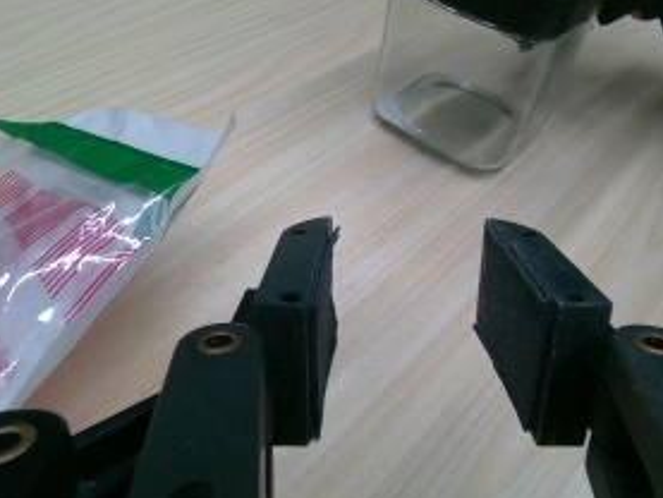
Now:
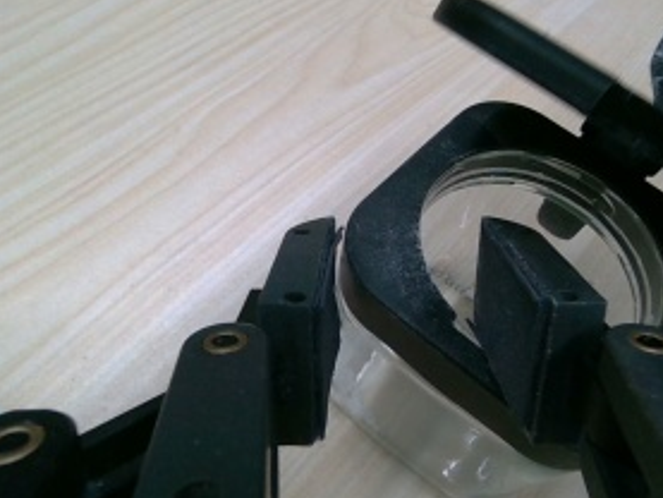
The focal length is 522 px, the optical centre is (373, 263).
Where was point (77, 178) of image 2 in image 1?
[182, 87]
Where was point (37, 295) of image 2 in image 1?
hidden
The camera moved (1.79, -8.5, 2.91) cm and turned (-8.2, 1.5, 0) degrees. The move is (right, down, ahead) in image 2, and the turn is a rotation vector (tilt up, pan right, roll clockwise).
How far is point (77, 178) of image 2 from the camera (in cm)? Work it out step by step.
Match in image 1: (182, 87)
Lens distortion: small
With the camera's turn undone = (182, 87) rotated by (8.2, -1.5, 0) degrees = (154, -3)
Parallax in y = -3 - 178 = -181 px
Pixels from centre = -3 - 263 = -266 px
Depth = (focal length * move down - pixels from centre * move ahead) / parallax = (522 * (-8.5) - (-266) * 2.91) / (-181) = (-4437 - (-774.06)) / (-181) = -3662.94 / (-181) = 20.2 cm
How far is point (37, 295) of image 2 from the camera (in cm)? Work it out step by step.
Match in image 1: hidden, so can't triangulate
Estimated depth ~ 17.4 cm
